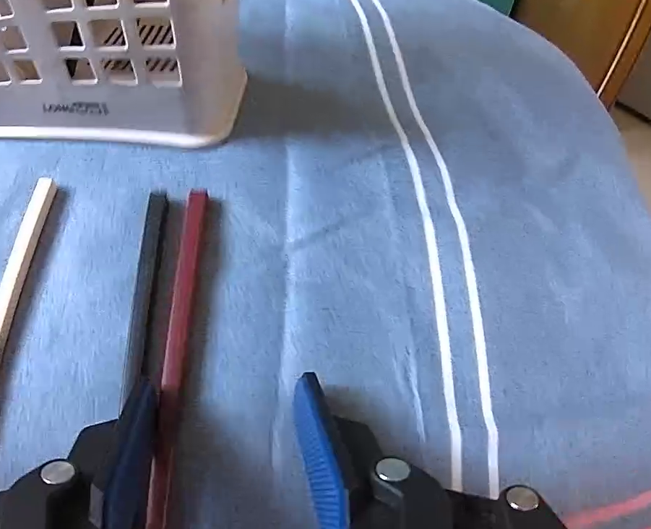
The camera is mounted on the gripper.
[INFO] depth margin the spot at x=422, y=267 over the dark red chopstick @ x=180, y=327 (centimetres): 2.6
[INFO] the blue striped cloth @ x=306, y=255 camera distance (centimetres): 15.7
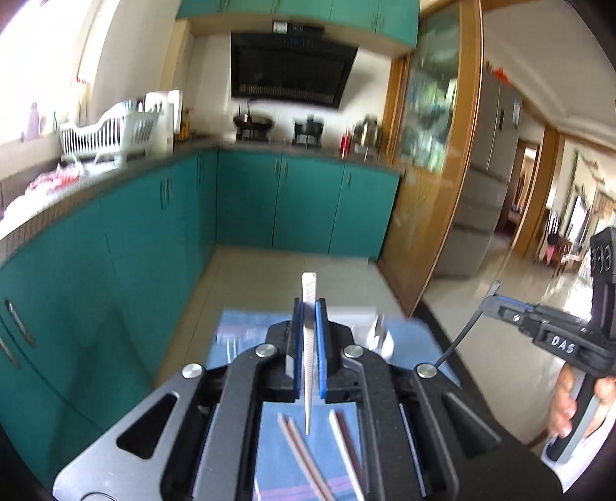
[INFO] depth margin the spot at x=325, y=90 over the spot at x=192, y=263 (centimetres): 41.5
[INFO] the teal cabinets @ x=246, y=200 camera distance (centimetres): 155.8
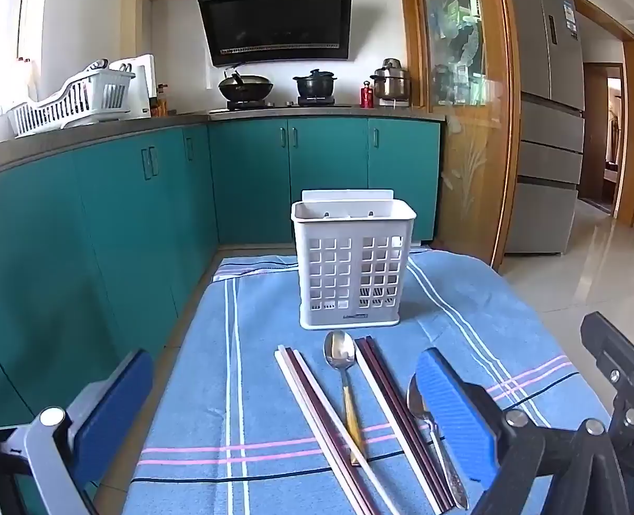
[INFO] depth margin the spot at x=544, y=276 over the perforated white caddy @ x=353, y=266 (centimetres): 117.7
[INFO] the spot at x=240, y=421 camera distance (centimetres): 28.6
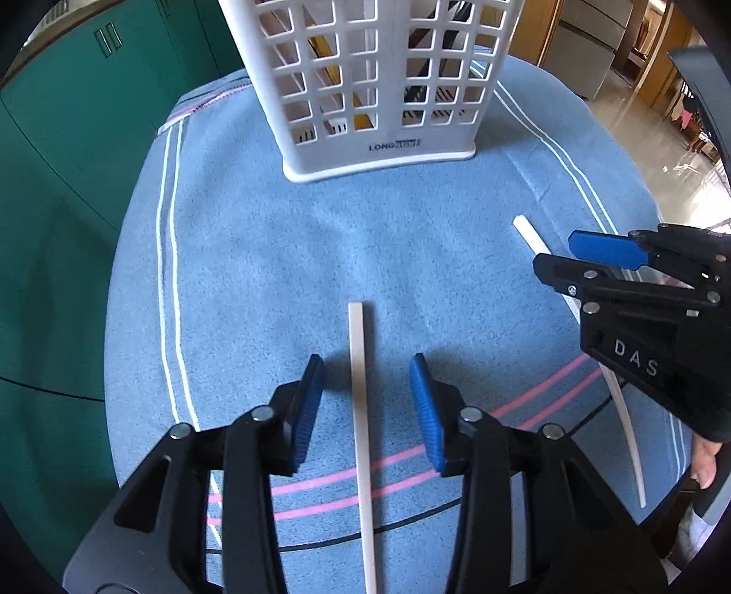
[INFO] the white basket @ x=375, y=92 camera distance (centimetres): 12.0
